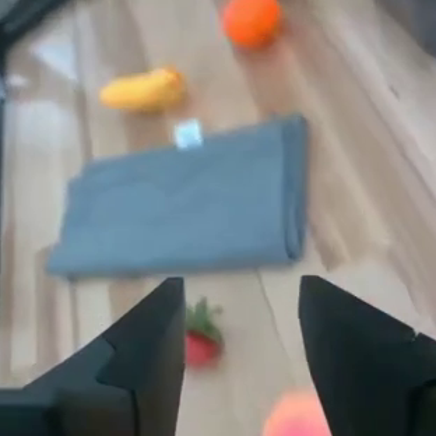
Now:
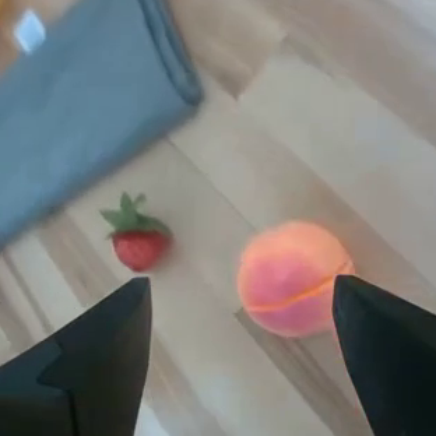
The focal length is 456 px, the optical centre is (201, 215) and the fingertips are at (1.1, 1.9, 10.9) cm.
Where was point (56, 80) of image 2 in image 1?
[192, 180]
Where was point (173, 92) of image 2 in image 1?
[282, 243]
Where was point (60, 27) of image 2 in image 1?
[215, 143]
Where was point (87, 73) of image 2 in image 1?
[219, 189]
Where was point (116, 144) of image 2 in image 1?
[216, 256]
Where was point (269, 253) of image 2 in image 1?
[300, 414]
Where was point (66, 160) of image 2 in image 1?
[167, 244]
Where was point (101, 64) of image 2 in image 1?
[233, 189]
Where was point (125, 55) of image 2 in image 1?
[256, 193]
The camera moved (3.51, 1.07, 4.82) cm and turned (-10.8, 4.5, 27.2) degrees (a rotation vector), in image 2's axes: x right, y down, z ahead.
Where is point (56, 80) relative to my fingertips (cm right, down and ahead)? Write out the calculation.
Same point in image 1: (192, 180)
Lens distortion: small
With the camera's turn undone = (192, 180) rotated by (10.8, -4.5, -27.2) degrees = (120, 111)
Parallax in x = 120 - 56 = 64 px
Pixels from centre = 120 - 201 = -81 px
Depth = (focal length * move right - pixels from centre * move ahead) / parallax = (456 * 3.51 - (-81) * 4.82) / 64 = (1600.56 - (-390.42)) / 64 = 1990.98 / 64 = 31.1 cm
Right of the camera = (x - centre x) * depth / focal length = (56 - 201) * 31.1 / 456 = -9.9 cm
Down from the camera = (y - centre y) * depth / focal length = (80 - 215) * 31.1 / 456 = -9.2 cm
Offset = (right, down, depth) - fingertips = (-9.9, -9.2, 31.1) - (1.1, 1.9, 10.9) = (-11.0, -11.1, 20.2) cm
If I closed now, would that point be between the fingertips? no
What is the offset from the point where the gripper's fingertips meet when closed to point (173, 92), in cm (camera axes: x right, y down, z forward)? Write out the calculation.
Same point in image 1: (282, 243)
Lens distortion: small
With the camera's turn undone = (282, 243) rotated by (10.8, -4.5, -27.2) degrees = (231, 128)
Parallax in x = 231 - 173 = 58 px
Pixels from centre = 231 - 201 = 30 px
Depth = (focal length * move right - pixels from centre * move ahead) / parallax = (456 * 3.51 - 30 * 4.82) / 58 = (1600.56 - 144.6) / 58 = 1455.96 / 58 = 25.1 cm
Right of the camera = (x - centre x) * depth / focal length = (173 - 201) * 25.1 / 456 = -1.5 cm
Down from the camera = (y - centre y) * depth / focal length = (92 - 215) * 25.1 / 456 = -6.8 cm
Offset = (right, down, depth) - fingertips = (-1.5, -6.8, 25.1) - (1.1, 1.9, 10.9) = (-2.6, -8.7, 14.2) cm
If I closed now, would that point be between the fingertips? no
